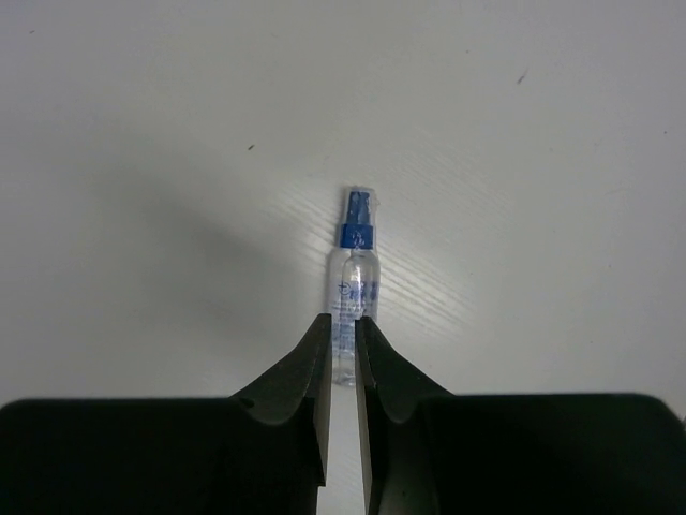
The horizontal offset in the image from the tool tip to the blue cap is 0.4 in to the right.
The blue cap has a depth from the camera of 10.9 in.
